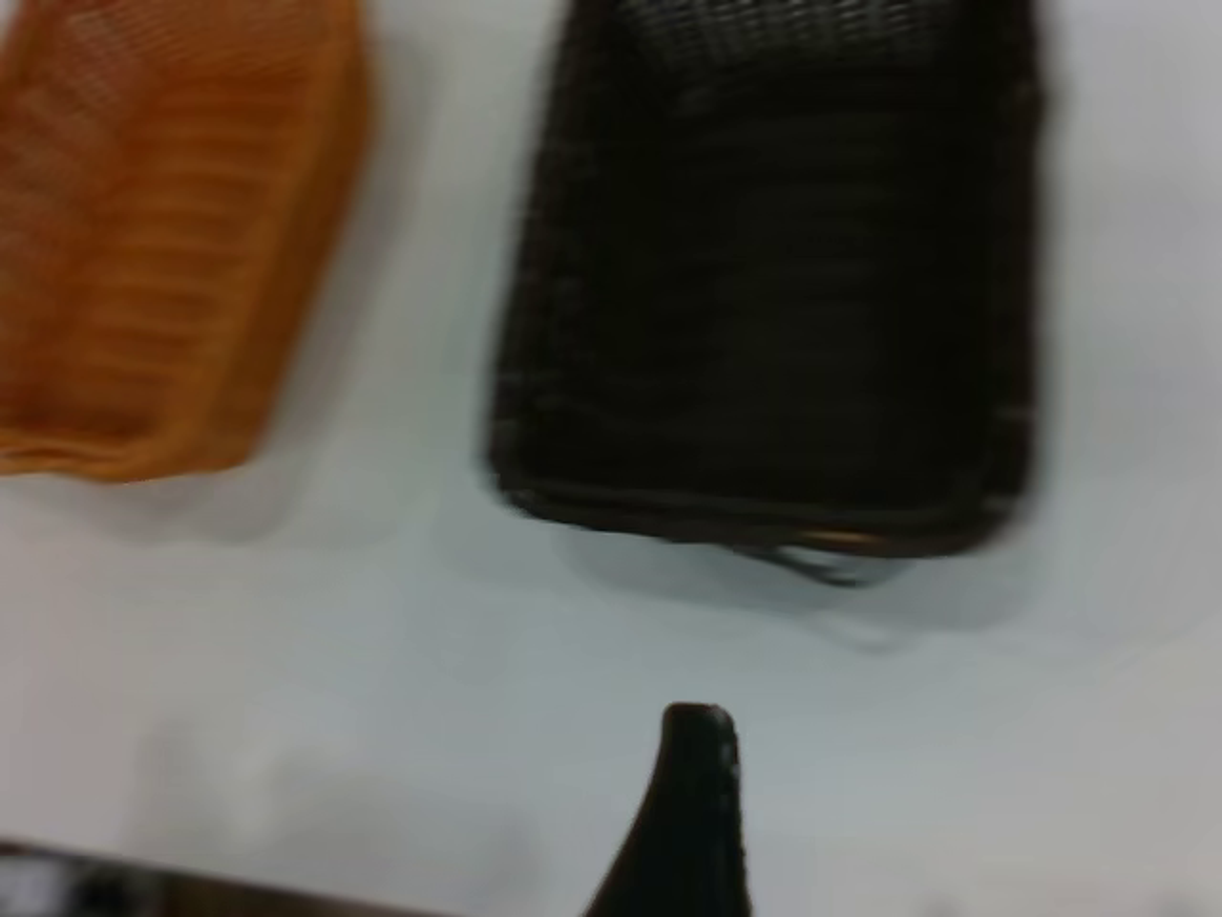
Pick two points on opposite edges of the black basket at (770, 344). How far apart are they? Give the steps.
Real size ≈ 20.7 cm
Opposite edges: (517, 271), (1031, 280)
Apparent size = √((1031 - 517)² + (280 - 271)²) = 514 px
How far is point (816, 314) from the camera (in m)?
0.563
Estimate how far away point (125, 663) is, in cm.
59.9
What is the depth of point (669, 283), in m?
0.590
